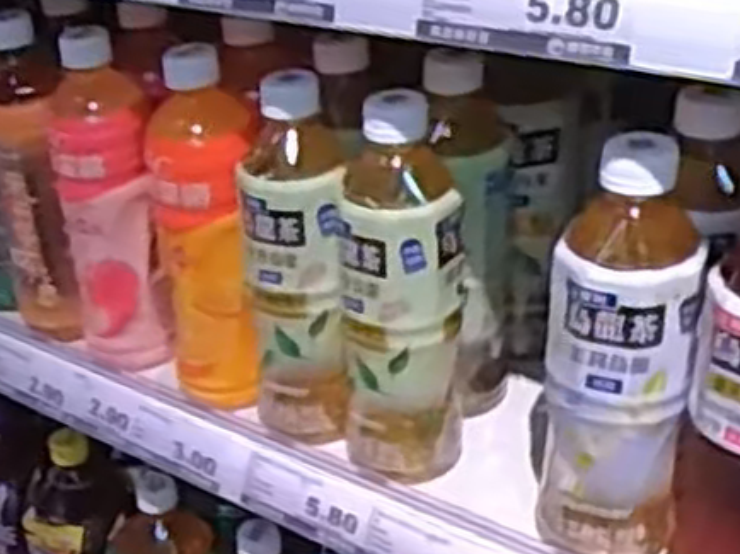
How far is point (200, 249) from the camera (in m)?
0.645
